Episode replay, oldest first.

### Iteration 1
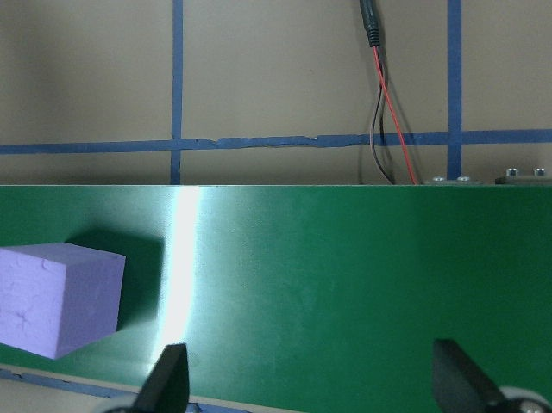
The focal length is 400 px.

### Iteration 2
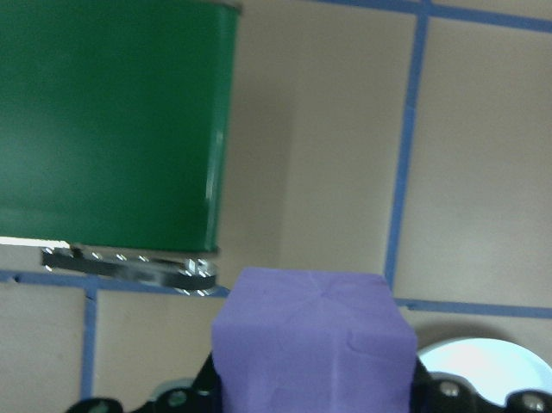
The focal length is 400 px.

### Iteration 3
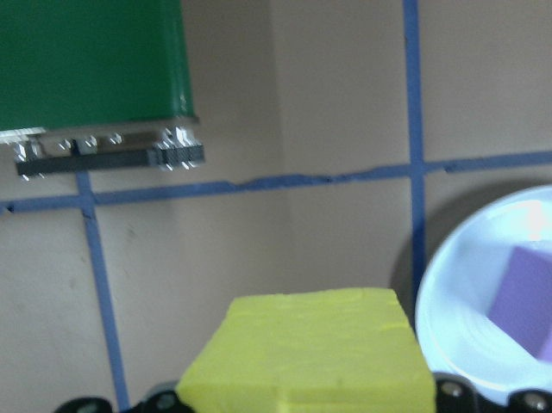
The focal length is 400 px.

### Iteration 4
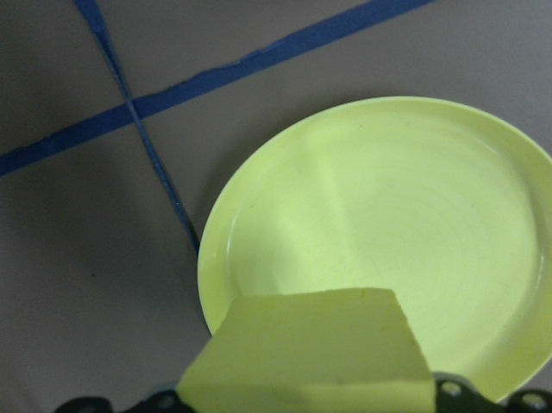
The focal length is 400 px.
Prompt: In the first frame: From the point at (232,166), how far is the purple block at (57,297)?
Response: 17.1 cm

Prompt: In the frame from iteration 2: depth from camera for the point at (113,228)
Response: 25.6 cm

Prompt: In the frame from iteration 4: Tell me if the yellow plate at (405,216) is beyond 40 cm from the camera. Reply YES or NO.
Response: NO

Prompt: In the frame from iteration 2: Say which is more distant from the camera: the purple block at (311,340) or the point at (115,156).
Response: the point at (115,156)

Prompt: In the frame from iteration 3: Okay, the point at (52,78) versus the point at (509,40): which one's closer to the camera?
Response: the point at (52,78)

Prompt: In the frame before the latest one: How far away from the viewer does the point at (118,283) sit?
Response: 33.4 cm

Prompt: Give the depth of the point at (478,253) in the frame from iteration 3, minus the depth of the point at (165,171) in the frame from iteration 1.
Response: -6.9 cm

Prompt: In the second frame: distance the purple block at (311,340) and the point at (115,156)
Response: 18.4 cm

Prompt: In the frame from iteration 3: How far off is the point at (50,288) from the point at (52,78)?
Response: 19.2 cm

